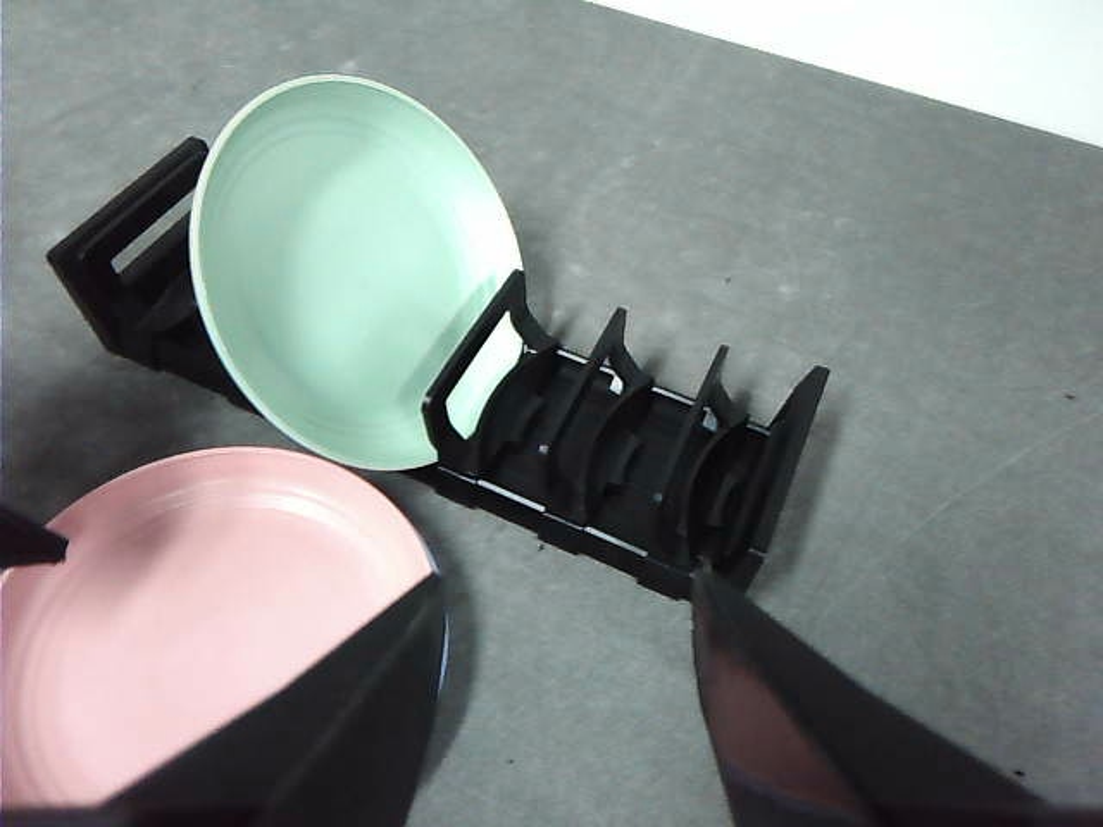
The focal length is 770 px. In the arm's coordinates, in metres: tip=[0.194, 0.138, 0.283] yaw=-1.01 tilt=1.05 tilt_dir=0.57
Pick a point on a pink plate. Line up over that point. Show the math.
Pink plate: at (207, 605)
Where the gripper would land: below the picture
Offset right in the picture ≈ -0.180 m
Offset up in the picture ≈ 0.112 m
Picture right, in the arm's axes = (cos(yaw), sin(yaw)) = (cos(-1.01), sin(-1.01)) = (0.532, -0.847)
Picture up, in the arm's axes = (-sin(yaw), cos(yaw)) = (0.847, 0.532)
Move = offset right × picture right + offset up × picture up = -0.180 × (0.532, -0.847) + 0.112 × (0.847, 0.532) = (-0.001, 0.212) m
Goal = tip + move = (0.194, 0.138) + (-0.001, 0.212) = (0.193, 0.350) m
Length of the move = √((-0.001)² + 0.212²) = 0.212 m
Lined up before moving (within 0.02 m)? 0.212 ≥ 0.02, so no
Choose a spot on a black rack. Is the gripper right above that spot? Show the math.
Black rack: at (640, 466)
Where the gripper would land: below the picture
Offset right in the picture ≈ 0.037 m
Offset up in the picture ≈ 0.199 m
Picture right, in the arm's axes = (cos(yaw), sin(yaw)) = (cos(-1.01), sin(-1.01)) = (0.532, -0.847)
Picture up, in the arm's axes = (-sin(yaw), cos(yaw)) = (0.847, 0.532)
Move = offset right × picture right + offset up × picture up = 0.037 × (0.532, -0.847) + 0.199 × (0.847, 0.532) = (0.188, 0.075) m
Goal = tip + move = (0.194, 0.138) + (0.188, 0.075) = (0.382, 0.213) m
Length of the move = √(0.188² + 0.075²) = 0.202 m
Lined up (within 0.02 m)? 0.202 ≥ 0.02, so no
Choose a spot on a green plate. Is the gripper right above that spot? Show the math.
Green plate: at (345, 257)
Where the gripper would land: below the picture
Offset right in the picture ≈ -0.120 m
Offset up in the picture ≈ 0.268 m
Picture right, in the arm's axes = (cos(yaw), sin(yaw)) = (cos(-1.01), sin(-1.01)) = (0.532, -0.847)
Picture up, in the arm's axes = (-sin(yaw), cos(yaw)) = (0.847, 0.532)
Move = offset right × picture right + offset up × picture up = -0.120 × (0.532, -0.847) + 0.268 × (0.847, 0.532) = (0.163, 0.244) m
Goal = tip + move = (0.194, 0.138) + (0.163, 0.244) = (0.357, 0.382) m
Length of the move = √(0.163² + 0.244²) = 0.293 m
Lined up (within 0.02 m)? 0.293 ≥ 0.02, so no
